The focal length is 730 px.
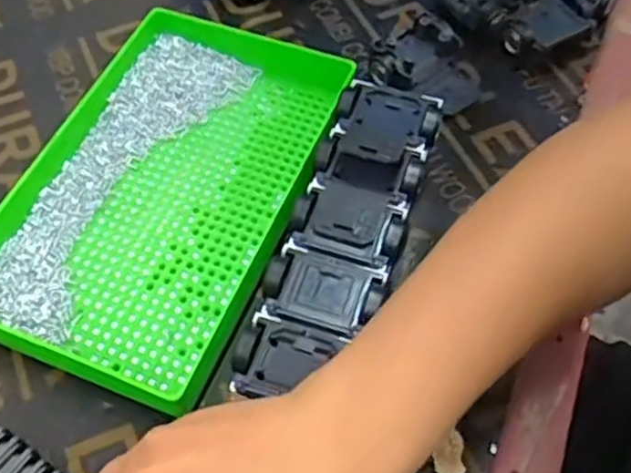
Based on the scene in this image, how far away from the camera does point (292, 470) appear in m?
0.257

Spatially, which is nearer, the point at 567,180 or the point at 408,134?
the point at 567,180

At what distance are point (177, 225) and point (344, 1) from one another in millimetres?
232

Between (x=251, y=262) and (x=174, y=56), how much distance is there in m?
0.164

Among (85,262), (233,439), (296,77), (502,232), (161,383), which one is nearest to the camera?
(233,439)

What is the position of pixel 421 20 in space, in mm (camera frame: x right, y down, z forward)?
(73, -148, 501)

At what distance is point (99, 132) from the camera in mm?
454

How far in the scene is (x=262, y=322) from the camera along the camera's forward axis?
361 millimetres

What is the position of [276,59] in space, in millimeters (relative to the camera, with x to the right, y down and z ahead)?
(-26, -117, 479)

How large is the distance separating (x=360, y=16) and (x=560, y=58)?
0.146 metres

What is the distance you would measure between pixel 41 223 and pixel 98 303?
6.2cm

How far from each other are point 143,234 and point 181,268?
3.3cm

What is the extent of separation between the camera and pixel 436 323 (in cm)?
28.1

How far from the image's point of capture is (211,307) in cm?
39.8

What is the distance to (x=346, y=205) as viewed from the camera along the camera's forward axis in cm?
39.3

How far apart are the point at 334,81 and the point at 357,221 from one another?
12.8cm

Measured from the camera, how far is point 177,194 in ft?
1.440

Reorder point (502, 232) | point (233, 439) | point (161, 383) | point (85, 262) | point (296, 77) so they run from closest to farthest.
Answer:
point (233, 439) → point (502, 232) → point (161, 383) → point (85, 262) → point (296, 77)

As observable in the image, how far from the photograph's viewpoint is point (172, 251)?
0.417 meters

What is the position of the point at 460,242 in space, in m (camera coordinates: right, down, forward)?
(0.059, 0.003, 0.300)

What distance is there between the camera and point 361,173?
1.331 feet

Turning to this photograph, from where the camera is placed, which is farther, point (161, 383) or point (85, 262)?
point (85, 262)

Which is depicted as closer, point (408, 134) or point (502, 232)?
point (502, 232)
